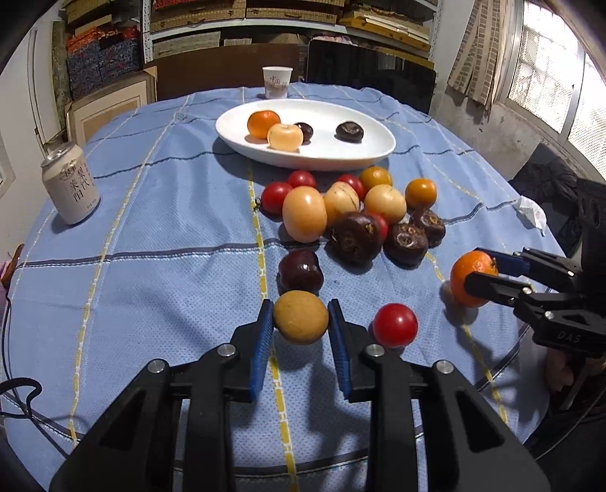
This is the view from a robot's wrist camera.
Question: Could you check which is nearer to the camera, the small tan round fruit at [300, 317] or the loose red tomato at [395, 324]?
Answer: small tan round fruit

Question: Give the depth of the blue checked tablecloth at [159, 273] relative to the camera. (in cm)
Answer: 16.2

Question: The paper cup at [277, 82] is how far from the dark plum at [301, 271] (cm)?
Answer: 50.7

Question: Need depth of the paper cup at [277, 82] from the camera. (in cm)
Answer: 44.6

